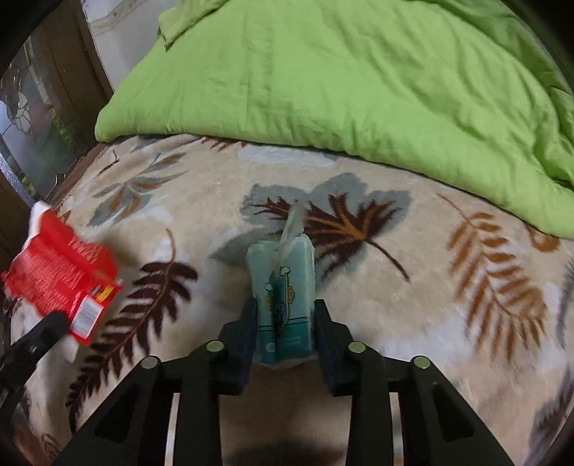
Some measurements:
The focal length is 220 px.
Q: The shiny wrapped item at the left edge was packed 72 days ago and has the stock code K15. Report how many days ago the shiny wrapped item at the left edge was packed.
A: It was packed 72 days ago.
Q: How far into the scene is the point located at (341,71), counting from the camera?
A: About 0.193 metres.
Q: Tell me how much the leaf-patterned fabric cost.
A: I can't tell the price of the leaf-patterned fabric from the photo.
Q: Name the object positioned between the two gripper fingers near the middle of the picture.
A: a small plastic packet
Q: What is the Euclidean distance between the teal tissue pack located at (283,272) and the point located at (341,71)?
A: roughly 0.245 metres
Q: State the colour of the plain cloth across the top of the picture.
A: bright lime green
